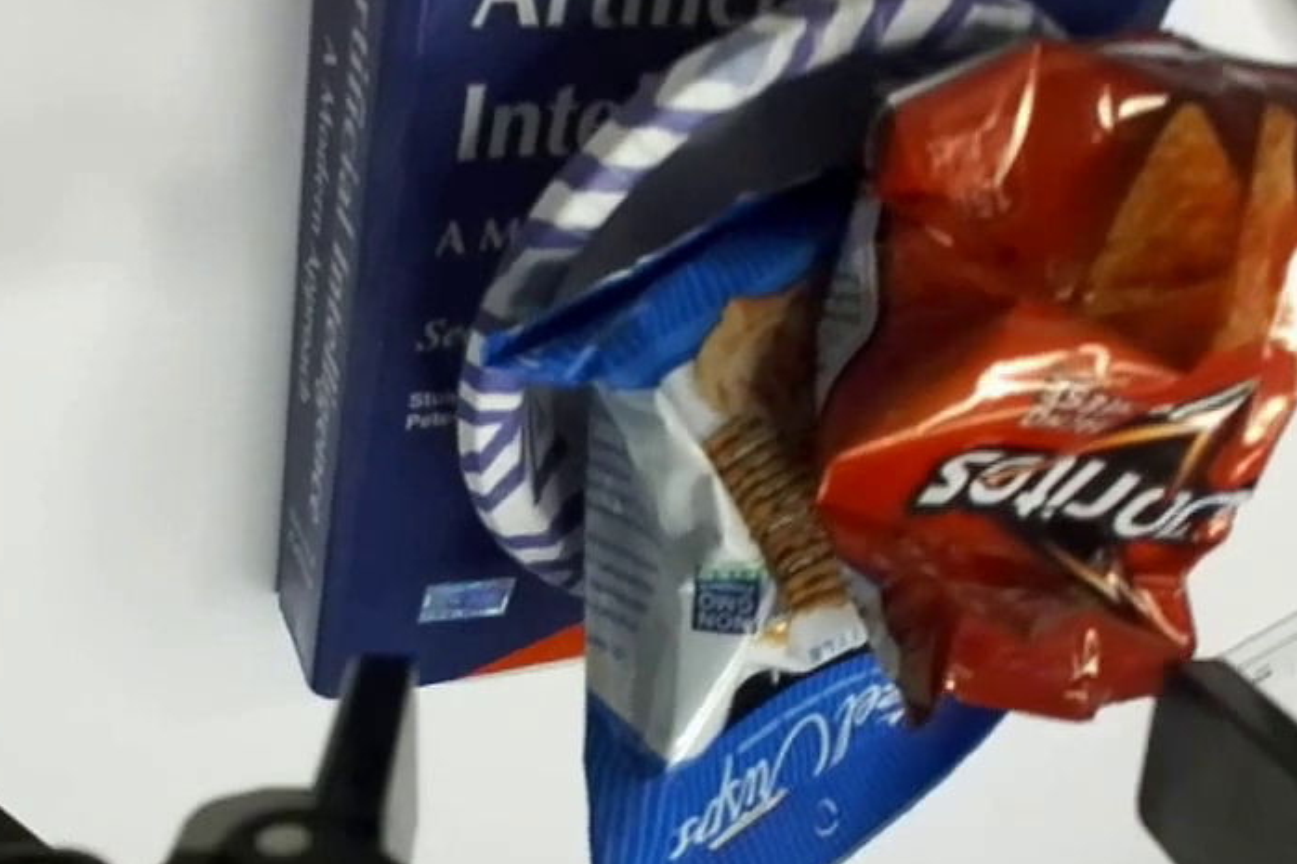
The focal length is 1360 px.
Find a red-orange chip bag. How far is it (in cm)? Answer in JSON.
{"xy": [1099, 216], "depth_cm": 24.0}
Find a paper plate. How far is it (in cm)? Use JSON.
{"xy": [753, 119], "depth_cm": 24.9}
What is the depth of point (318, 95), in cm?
28.1
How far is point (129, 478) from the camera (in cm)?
34.1
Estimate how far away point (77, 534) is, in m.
0.35
